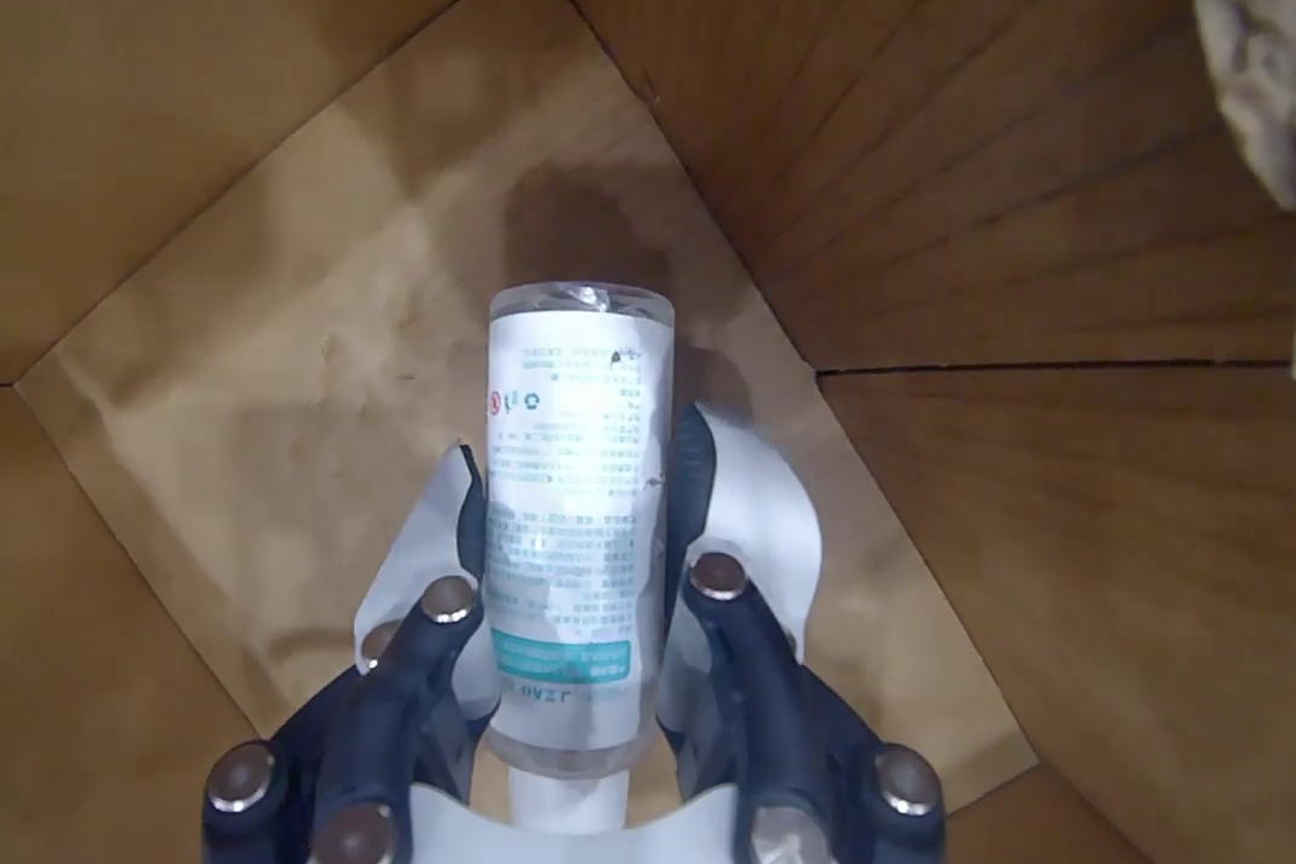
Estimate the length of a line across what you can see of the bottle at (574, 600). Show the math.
Real size ≈ 9.1 cm
Edges: (569, 780), (583, 281)
Size in the image = √((583 − 569)² + (780 − 281)²) = 499 px
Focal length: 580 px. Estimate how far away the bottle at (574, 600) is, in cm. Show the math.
Distance from the camera = focal length × real size ÷ size in the image = 580 × 9.1 ÷ 499 = 10.6 cm
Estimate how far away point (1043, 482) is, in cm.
9.1
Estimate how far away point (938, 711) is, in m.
0.17
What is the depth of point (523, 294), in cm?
10.4
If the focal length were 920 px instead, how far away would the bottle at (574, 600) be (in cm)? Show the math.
Distance from the camera = focal length × real size ÷ size in the image = 920 × 9.1 ÷ 499 = 16.8 cm
